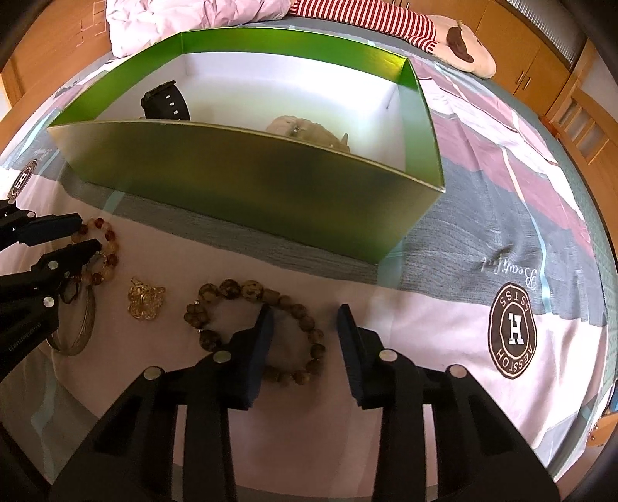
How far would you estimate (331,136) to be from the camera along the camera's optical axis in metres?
0.151

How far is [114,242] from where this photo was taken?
12.4cm

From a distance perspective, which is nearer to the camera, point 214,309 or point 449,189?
point 214,309

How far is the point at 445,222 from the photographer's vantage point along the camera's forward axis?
0.161 meters

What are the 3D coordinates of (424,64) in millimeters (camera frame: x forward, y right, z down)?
(382, 287, -450)

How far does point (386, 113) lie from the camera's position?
8.58 inches

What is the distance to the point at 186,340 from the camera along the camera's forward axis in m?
0.108

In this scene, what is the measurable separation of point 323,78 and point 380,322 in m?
0.244

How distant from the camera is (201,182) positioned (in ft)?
0.360

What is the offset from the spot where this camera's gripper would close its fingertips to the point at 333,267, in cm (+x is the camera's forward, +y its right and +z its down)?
(0.7, 1.5, -2.8)

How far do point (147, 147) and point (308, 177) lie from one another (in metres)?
0.083

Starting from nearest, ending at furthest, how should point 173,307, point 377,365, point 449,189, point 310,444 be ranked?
point 377,365
point 310,444
point 173,307
point 449,189

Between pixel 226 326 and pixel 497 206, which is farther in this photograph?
pixel 497 206

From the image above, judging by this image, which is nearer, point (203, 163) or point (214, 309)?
point (203, 163)

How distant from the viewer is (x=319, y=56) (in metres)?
0.186

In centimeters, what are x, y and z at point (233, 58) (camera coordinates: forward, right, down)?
(20.1, -8.4, -22.6)

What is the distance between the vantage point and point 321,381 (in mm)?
108

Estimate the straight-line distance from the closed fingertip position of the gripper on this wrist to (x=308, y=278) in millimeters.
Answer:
22

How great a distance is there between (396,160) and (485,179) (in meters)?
0.149

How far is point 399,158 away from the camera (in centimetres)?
14.2

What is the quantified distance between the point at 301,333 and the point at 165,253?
0.303 ft

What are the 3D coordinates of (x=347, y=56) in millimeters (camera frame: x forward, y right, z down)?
(180, 44, -200)

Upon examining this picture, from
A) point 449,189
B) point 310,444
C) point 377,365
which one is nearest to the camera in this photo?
point 377,365

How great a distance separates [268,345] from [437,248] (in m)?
0.128

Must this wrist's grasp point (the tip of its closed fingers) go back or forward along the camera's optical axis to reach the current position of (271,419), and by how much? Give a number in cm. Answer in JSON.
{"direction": "back", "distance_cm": 3.3}

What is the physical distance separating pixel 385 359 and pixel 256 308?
0.237ft

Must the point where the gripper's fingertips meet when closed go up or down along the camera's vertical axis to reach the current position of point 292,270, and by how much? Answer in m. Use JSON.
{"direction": "up", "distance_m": 0.026}
